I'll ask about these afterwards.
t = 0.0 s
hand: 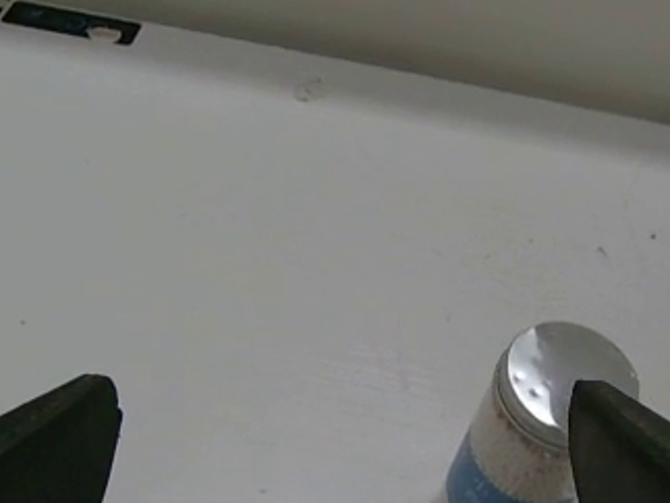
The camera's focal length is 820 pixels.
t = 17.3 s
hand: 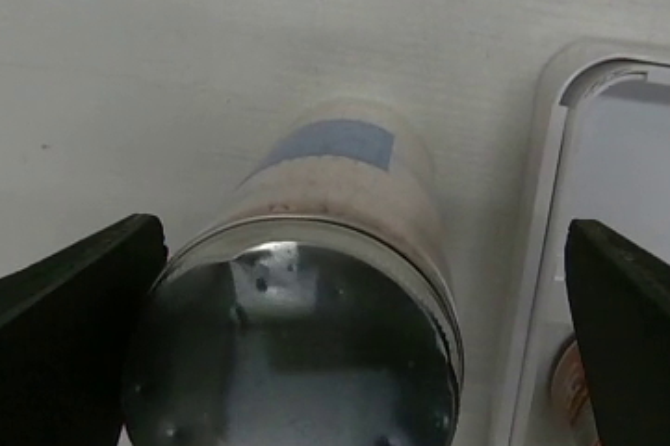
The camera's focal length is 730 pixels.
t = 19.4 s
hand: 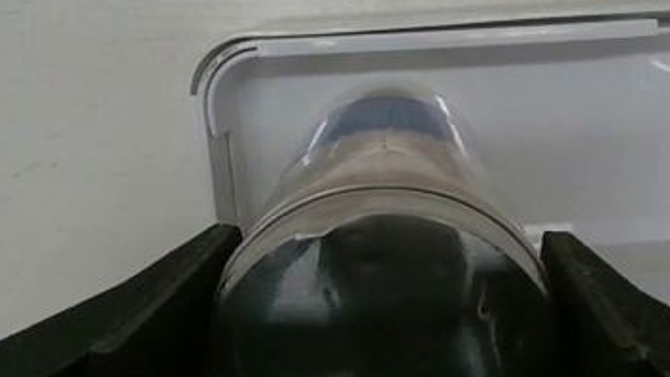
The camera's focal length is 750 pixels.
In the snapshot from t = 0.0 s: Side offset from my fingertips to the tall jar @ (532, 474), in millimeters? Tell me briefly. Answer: Estimate: 74 millimetres to the right.
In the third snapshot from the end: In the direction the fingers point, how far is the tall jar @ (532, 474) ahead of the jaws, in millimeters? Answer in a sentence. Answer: It's 82 millimetres.
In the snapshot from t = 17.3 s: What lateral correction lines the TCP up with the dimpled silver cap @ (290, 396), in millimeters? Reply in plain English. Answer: 10 millimetres to the left to line up with the dimpled silver cap @ (290, 396).
